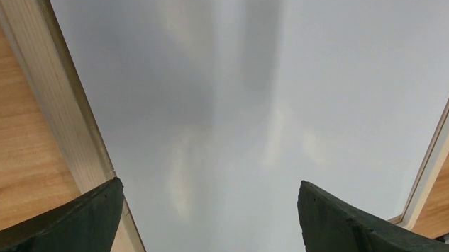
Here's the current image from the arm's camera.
Which way must you shift to be aligned with the white sheet @ [261, 119]: left or right?
Answer: right
How far do the fingertips need to slide left or right to match up with the rail @ [69, 119], in inches? Just the number. Count right as positive.
Answer: -2.7
What is the projected distance from the fingertips to the white sheet @ [261, 119] along the approach direction, in inches? Just the number.
Answer: 2.7
